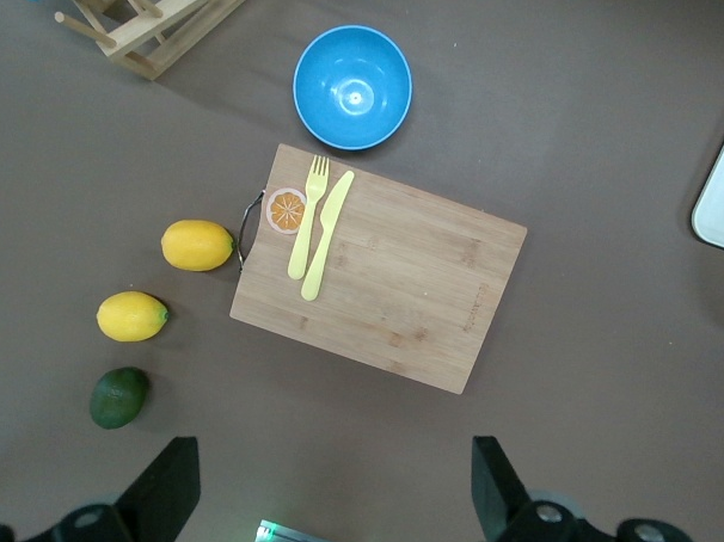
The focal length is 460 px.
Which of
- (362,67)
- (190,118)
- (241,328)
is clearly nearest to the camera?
(362,67)

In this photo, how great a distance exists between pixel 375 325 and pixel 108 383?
0.359 metres

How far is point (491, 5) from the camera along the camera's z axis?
54.8 cm

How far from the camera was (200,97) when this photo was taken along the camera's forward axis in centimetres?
58.3

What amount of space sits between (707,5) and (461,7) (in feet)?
0.935

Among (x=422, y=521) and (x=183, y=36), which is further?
(x=422, y=521)

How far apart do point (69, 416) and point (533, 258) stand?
687 millimetres

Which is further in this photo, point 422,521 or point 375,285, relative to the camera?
point 422,521

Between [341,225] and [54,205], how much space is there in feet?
1.267

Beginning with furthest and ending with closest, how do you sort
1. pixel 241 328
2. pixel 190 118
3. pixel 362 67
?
pixel 241 328 > pixel 190 118 > pixel 362 67

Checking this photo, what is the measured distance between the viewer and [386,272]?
597 millimetres

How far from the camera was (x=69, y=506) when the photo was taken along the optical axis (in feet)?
2.271

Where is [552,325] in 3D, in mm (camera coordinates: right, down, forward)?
(252, 72, 609)

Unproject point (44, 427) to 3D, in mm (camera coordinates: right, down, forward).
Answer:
(-463, 229, 673)

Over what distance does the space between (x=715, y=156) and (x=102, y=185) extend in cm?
78.0

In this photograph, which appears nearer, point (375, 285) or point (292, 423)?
point (375, 285)

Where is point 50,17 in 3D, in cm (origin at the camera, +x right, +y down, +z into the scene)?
(-38.7, -31.6, 57.5)

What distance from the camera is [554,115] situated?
0.565 metres

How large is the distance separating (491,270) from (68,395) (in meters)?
0.618

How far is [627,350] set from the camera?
0.609 metres

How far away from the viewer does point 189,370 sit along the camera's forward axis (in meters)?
0.646

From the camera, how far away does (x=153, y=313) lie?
59.6cm

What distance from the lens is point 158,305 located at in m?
0.605
